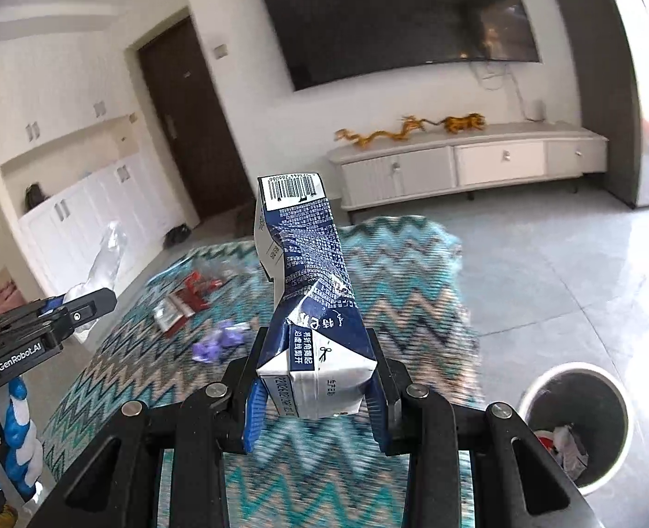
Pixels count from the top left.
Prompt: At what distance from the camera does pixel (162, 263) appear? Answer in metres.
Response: about 2.10 m

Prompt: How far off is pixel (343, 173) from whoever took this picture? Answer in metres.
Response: about 1.41 m

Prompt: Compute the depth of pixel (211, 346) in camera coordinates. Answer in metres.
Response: about 0.33 m

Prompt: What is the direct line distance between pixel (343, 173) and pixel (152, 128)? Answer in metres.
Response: about 2.04 m

